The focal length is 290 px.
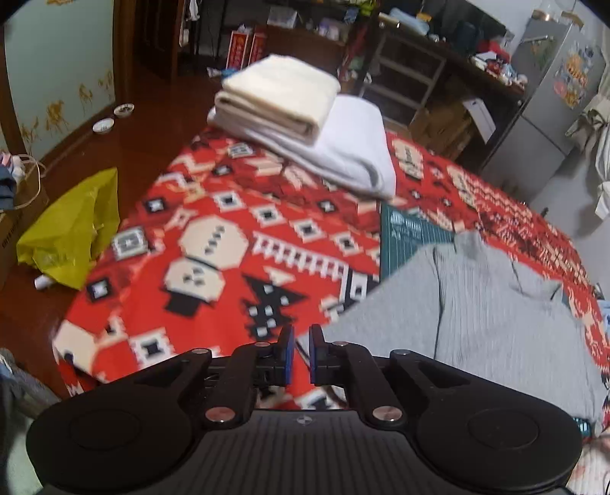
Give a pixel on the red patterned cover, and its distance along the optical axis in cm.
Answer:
(229, 248), 25.4 cm

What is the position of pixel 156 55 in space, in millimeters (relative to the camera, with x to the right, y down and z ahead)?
(-1082, -1536, 1418)

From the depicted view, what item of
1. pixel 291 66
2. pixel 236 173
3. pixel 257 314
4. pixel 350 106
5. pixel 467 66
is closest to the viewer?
pixel 257 314

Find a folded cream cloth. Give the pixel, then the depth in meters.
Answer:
(278, 95), 0.324 meters

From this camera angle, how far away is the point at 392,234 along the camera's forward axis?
0.332 meters

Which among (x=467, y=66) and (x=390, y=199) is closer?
(x=390, y=199)

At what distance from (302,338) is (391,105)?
6.650 feet

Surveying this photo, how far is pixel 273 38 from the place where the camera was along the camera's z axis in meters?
1.353

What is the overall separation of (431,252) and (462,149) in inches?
67.86

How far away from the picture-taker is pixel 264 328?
8.73 inches

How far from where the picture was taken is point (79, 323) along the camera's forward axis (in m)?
0.174

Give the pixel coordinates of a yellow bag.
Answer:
[73, 229]

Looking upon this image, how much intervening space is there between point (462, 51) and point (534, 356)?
166.3 cm

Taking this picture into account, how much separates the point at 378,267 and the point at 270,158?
0.198 m

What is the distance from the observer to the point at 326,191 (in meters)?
0.347

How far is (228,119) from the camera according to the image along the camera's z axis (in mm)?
346

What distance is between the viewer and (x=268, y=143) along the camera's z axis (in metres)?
0.352

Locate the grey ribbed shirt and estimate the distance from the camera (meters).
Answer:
(496,324), 0.292 meters

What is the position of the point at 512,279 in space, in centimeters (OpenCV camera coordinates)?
(32.1, 2.1, 35.5)

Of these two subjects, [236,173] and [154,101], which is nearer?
[236,173]

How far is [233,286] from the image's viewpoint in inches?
9.19

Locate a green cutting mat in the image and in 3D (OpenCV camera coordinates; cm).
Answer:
(408, 244), at (12.6, -2.6, 33.0)
